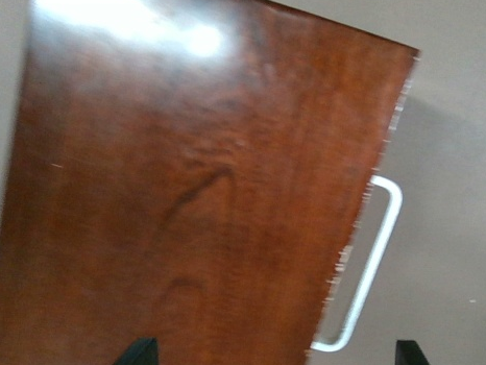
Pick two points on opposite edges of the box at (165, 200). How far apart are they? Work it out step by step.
True size: about 25.3 cm
Opposite edges: (11, 150), (341, 258)
Size in pixels = sqrt((341 - 11)^2 + (258 - 150)^2) = 347 px
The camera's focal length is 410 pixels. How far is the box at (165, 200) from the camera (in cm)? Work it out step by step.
Distance = focal length * true size / size in pixels = 410 * 25.3 / 347 = 29.9 cm
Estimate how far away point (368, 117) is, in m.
0.271
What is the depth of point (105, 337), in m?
0.318
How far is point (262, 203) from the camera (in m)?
0.288
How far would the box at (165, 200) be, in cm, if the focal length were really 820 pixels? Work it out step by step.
Distance = focal length * true size / size in pixels = 820 * 25.3 / 347 = 59.8 cm
